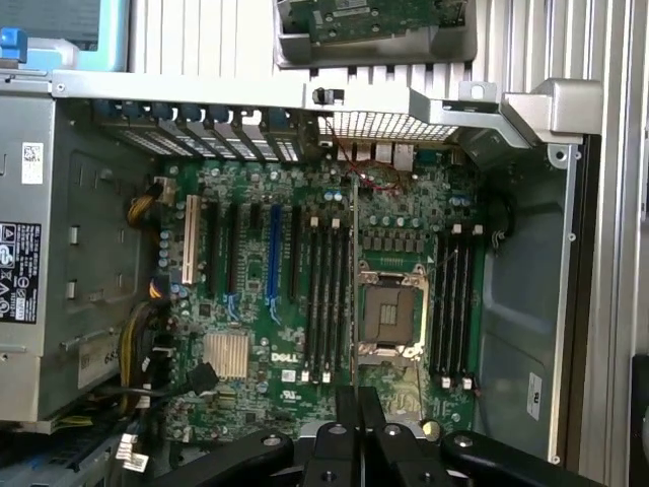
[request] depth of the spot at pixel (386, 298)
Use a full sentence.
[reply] Along the camera's viewing axis, the spot at pixel (386, 298) is 39.5 centimeters out.
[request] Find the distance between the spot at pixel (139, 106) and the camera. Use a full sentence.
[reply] The depth of the spot at pixel (139, 106) is 27.4 centimeters.
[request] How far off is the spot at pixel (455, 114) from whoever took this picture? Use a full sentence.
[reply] The spot at pixel (455, 114) sits 25.7 centimeters from the camera.
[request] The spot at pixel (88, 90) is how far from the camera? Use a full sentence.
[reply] Relative to the camera, the spot at pixel (88, 90) sits at a depth of 24.4 centimeters.
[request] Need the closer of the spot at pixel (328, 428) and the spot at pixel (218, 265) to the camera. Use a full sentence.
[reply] Between the spot at pixel (328, 428) and the spot at pixel (218, 265), the one more in the foreground is the spot at pixel (328, 428).
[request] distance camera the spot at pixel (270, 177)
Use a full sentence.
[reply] By my estimate, the spot at pixel (270, 177) is 39.7 centimeters from the camera.
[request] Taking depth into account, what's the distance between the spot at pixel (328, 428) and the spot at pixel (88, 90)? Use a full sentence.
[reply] Going straight from the spot at pixel (328, 428) to the spot at pixel (88, 90) covers 24.9 centimeters.
